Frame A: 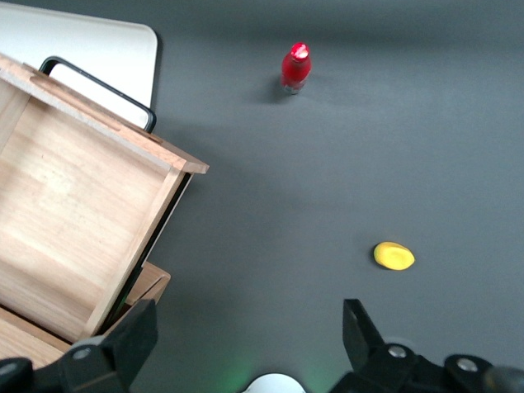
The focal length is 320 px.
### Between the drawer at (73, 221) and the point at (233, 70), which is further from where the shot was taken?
The point at (233, 70)

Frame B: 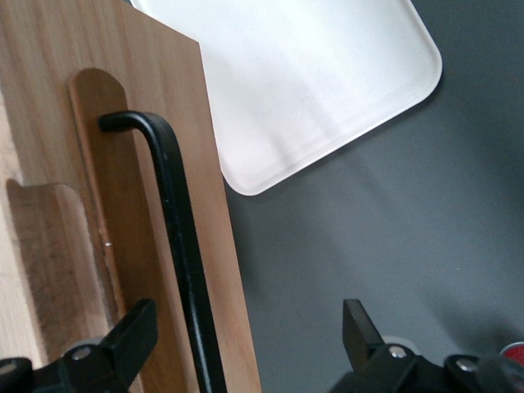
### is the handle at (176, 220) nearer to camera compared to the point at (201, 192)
Yes

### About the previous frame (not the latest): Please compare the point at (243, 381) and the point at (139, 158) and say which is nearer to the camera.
The point at (139, 158)

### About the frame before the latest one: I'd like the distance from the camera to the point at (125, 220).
~0.501 m

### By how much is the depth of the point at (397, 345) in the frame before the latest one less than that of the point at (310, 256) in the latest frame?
0.295 m

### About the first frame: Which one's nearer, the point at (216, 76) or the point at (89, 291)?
The point at (89, 291)

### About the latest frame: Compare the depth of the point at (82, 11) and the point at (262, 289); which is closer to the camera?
The point at (82, 11)

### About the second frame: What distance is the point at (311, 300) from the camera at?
~0.402 m

